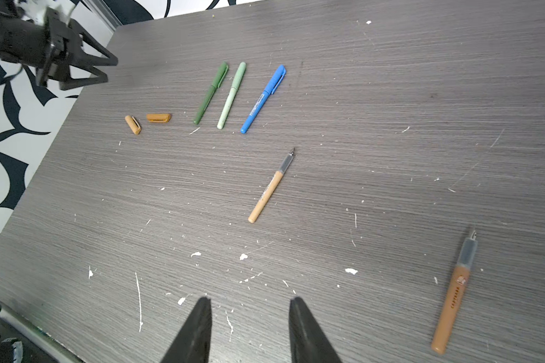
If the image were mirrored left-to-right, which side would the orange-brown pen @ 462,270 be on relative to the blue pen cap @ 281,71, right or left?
left
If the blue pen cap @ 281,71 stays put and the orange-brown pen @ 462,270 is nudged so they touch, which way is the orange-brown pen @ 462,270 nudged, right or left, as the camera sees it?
left
